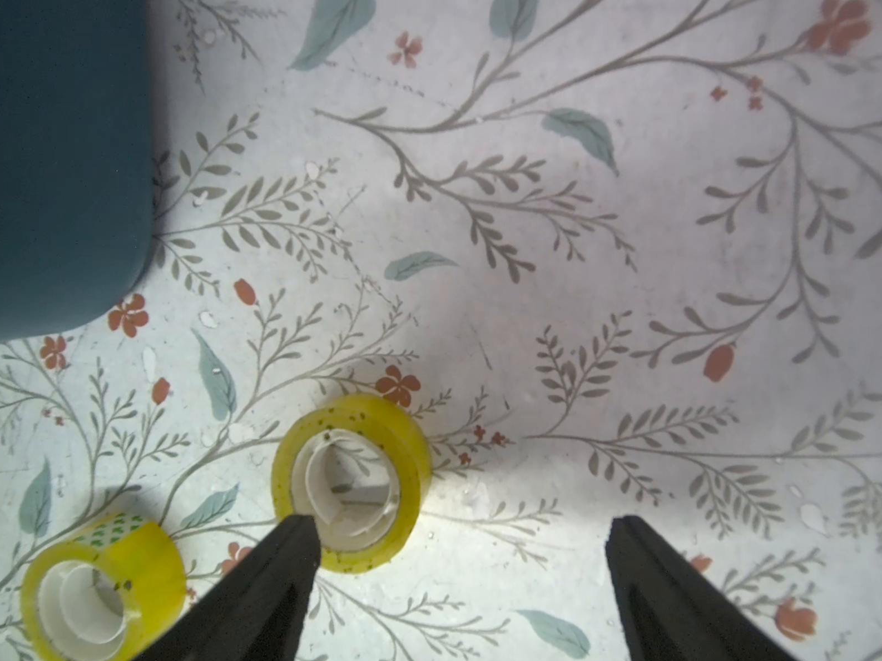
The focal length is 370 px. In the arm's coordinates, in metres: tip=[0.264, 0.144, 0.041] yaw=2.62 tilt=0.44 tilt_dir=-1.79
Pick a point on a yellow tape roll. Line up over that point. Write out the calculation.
Yellow tape roll: pixel (89, 626)
Going straight down, the gripper lands at: (476, 482)
Error right in the picture ≈ -0.143 m
Error up in the picture ≈ -0.056 m
Picture right, in the arm's axes = (cos(yaw), sin(yaw)) = (cos(2.62), sin(2.62)) = (-0.867, 0.498)
Picture up, in the arm's axes = (-sin(yaw), cos(yaw)) = (-0.498, -0.867)
Move = error right × picture right + error up × picture up = -0.143 × (-0.867, 0.498) + (-0.056) × (-0.498, -0.867) = (0.152, -0.023) m
Target = tip + move = (0.264, 0.144) + (0.152, -0.023) = (0.416, 0.121) m
Distance to move = √(0.152² + (-0.023)²) = 0.154 m
Already lined up (within 0.02 m)? 0.154 ≥ 0.02, so no
